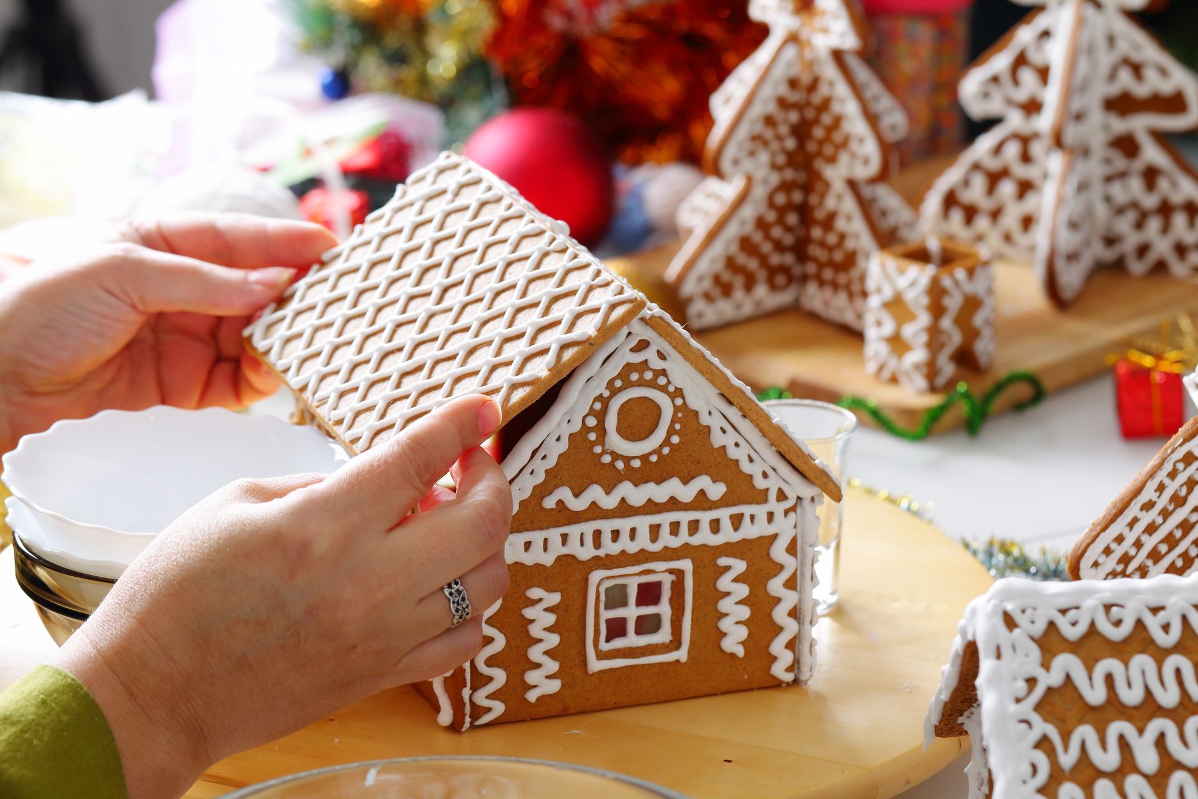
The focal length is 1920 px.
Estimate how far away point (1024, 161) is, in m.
0.964
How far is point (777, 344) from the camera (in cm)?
91.7
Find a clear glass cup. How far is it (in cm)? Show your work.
Pixel: (828, 449)
Endpoints: (816, 401), (833, 605)
Apparent size = √((833 − 816)² + (605 − 401)²) = 205 px
Actual size ≈ 7.0 cm
Depth = focal length × actual size ÷ apparent size = 1920 × 7.0 ÷ 205 = 65.6 cm
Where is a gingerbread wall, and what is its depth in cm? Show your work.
Pixel: (653, 537)
Endpoints: (578, 710), (711, 386)
Apparent size = √((711 − 578)² + (710 − 386)²) = 350 px
Actual size ≈ 10.8 cm
Depth = focal length × actual size ÷ apparent size = 1920 × 10.8 ÷ 350 = 59.2 cm
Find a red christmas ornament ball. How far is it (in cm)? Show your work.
Pixel: (550, 166)
Endpoints: (490, 120), (611, 213)
Apparent size = √((611 − 490)² + (213 − 120)²) = 153 px
Actual size ≈ 7.9 cm
Depth = focal length × actual size ÷ apparent size = 1920 × 7.9 ÷ 153 = 99.1 cm
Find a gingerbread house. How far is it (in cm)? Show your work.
Pixel: (573, 446)
Endpoints: (367, 221), (769, 680)
Apparent size = √((769 − 367)² + (680 − 221)²) = 610 px
Actual size ≈ 18.9 cm
Depth = focal length × actual size ÷ apparent size = 1920 × 18.9 ÷ 610 = 59.5 cm
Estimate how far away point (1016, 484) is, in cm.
82.1
